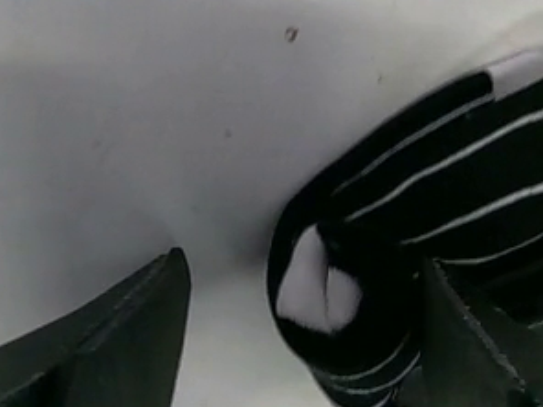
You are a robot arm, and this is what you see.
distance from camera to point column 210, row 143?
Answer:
I'd estimate 14.2 centimetres.
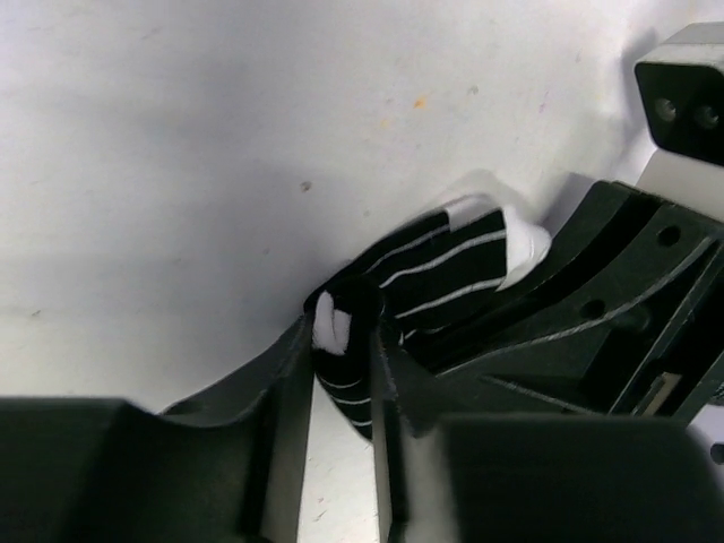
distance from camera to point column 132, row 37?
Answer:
I'd estimate 9.0 centimetres.
